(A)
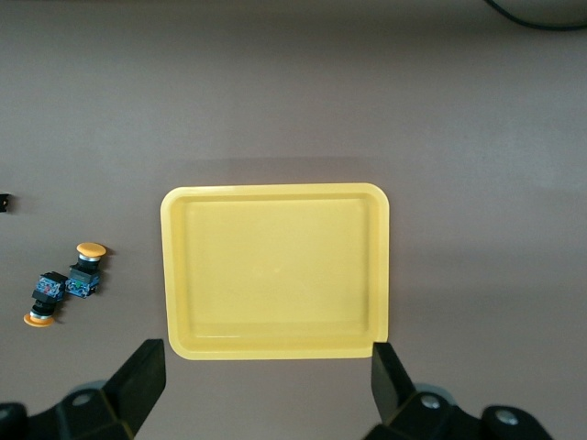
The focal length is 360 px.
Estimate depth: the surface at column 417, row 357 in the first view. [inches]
22.1
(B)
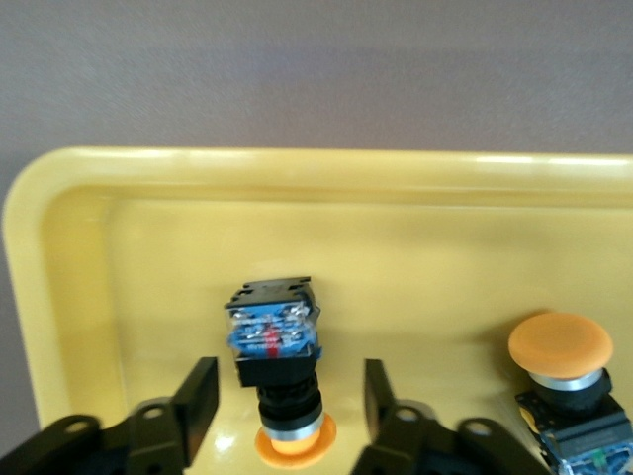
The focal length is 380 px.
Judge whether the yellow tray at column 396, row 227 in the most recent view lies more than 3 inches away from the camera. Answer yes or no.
Yes.
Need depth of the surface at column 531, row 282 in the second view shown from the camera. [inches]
7.1
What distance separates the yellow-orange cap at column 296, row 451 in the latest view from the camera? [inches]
6.6
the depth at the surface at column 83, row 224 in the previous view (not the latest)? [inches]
21.8
